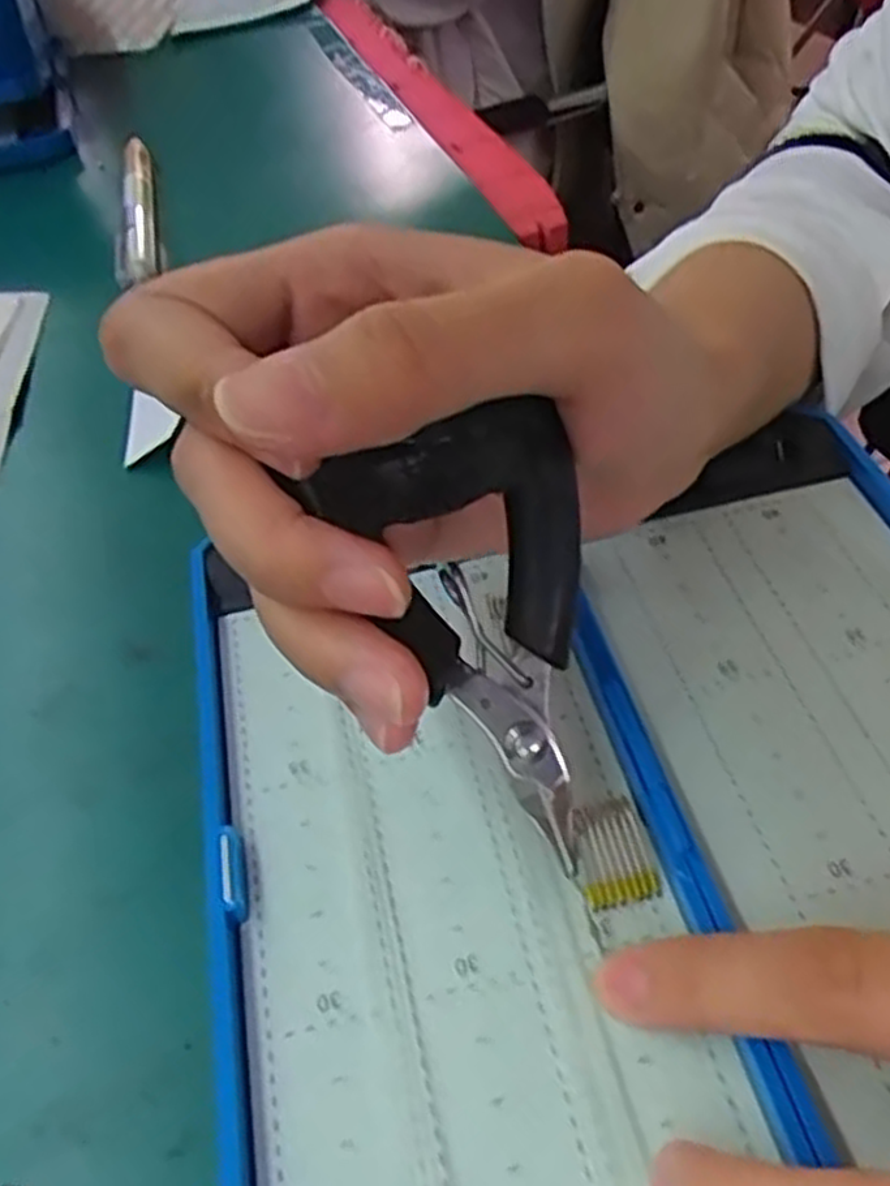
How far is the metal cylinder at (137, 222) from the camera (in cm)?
40.3
